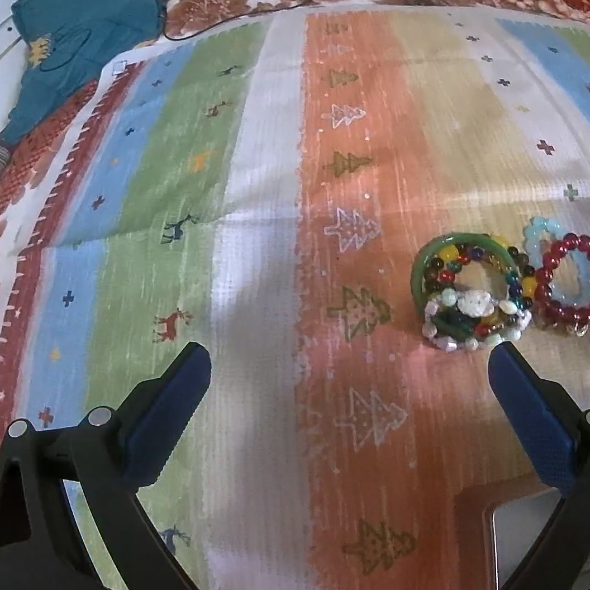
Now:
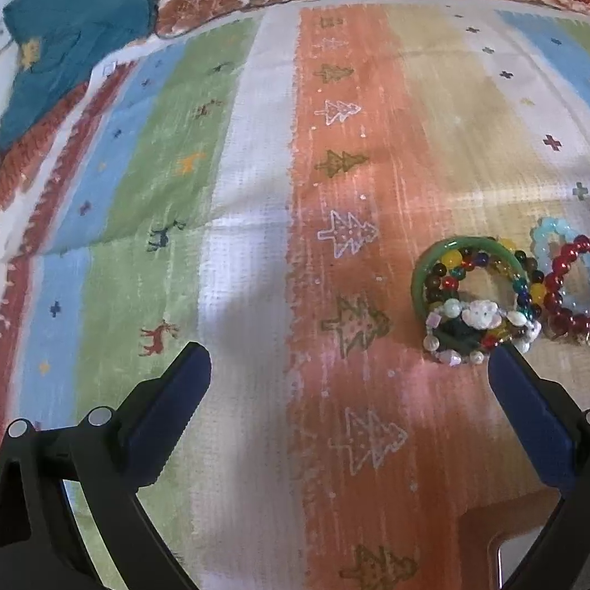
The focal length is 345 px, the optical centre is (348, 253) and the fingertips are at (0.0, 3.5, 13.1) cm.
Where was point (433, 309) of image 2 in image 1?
[431, 299]
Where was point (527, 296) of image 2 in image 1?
[518, 288]
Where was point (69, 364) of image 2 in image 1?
[81, 350]
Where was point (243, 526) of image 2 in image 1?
[249, 503]
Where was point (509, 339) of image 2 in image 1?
[501, 326]
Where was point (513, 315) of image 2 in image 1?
[505, 305]
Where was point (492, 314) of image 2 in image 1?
[485, 303]
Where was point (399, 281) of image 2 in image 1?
[400, 273]
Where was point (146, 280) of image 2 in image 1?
[160, 270]
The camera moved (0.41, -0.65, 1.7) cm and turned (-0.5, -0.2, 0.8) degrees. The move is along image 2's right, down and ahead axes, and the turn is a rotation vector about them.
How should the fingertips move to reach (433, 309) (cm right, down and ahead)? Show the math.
Match in image 1: (431, 299)
Lens distortion: too large to triangulate
Depth ≈ 19.5 cm
Right of the camera ≈ 5.0 cm
Down from the camera ≈ 3.3 cm
From the fingertips = (right, down, depth) - fingertips = (5.0, 3.3, 19.5) - (0.0, 3.5, 13.1) = (5.0, -0.2, 6.4) cm
Between the fingers? no
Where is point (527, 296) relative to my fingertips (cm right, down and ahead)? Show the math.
Match in image 1: (518, 288)
Lens distortion: too large to triangulate
Depth ≈ 17.6 cm
Right of the camera ≈ 10.2 cm
Down from the camera ≈ 2.5 cm
From the fingertips = (right, down, depth) - fingertips = (10.2, 2.5, 17.6) - (0.0, 3.5, 13.1) = (10.2, -1.0, 4.5) cm
Between the fingers? no
